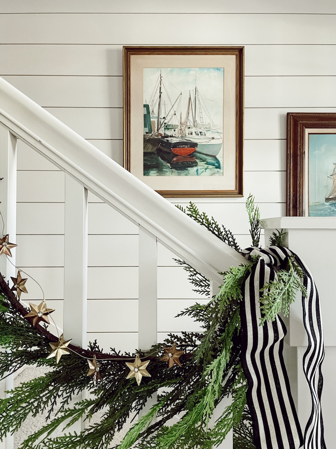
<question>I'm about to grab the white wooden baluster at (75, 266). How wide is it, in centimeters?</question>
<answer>5.1 cm</answer>
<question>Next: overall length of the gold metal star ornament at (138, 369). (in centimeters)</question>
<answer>6.4 cm</answer>
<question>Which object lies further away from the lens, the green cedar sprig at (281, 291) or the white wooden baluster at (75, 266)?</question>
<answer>the white wooden baluster</answer>
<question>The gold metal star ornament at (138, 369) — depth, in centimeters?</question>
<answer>101.6 cm</answer>
